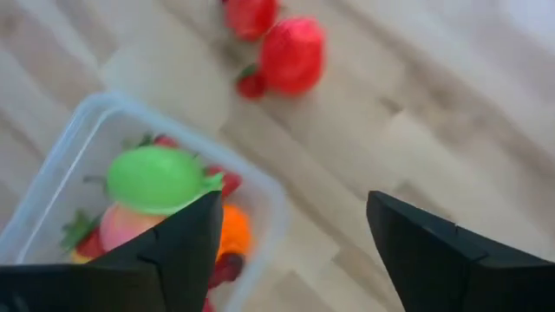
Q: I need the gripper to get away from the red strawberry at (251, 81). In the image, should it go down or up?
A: down
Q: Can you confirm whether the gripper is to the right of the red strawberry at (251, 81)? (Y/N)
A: Y
